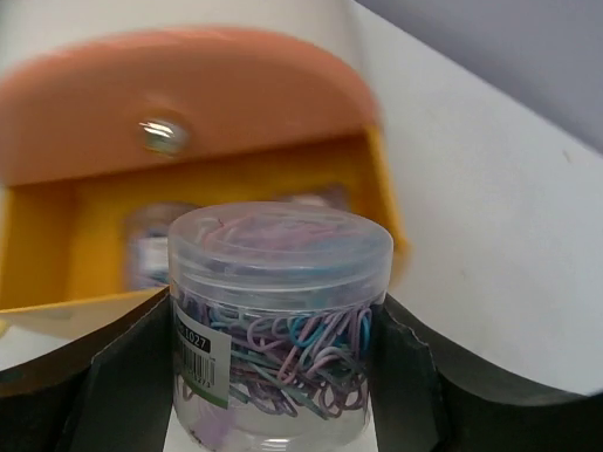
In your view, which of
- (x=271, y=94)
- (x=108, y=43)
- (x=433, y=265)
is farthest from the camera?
(x=433, y=265)

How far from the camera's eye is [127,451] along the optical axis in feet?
0.290

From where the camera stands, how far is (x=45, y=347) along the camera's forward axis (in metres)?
0.395

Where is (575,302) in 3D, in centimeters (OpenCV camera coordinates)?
(24.0, 6.7, 39.8)

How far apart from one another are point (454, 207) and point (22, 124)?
0.358 metres

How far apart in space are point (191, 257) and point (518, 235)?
0.392 m

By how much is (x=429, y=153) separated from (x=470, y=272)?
0.127 meters

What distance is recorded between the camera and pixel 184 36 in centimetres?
18.6

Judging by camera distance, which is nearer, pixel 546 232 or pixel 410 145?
pixel 546 232

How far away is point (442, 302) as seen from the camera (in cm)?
40.2

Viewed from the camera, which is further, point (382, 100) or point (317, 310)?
point (382, 100)

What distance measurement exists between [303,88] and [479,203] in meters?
0.286

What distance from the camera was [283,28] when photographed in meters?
0.198

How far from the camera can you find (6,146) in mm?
224

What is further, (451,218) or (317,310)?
(451,218)

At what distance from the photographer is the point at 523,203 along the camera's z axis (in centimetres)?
43.9

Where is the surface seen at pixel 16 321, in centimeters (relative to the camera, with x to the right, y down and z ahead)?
(-15.4, 5.2, 24.2)

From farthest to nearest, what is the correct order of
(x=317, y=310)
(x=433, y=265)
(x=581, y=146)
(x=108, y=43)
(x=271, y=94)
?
(x=581, y=146), (x=433, y=265), (x=271, y=94), (x=108, y=43), (x=317, y=310)

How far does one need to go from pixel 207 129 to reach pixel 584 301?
35.9cm

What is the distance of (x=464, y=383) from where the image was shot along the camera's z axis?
0.071 m

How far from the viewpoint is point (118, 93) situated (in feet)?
0.668

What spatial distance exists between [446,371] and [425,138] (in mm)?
421

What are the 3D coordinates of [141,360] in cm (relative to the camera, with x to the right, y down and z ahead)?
(-3.4, 2.9, 9.7)
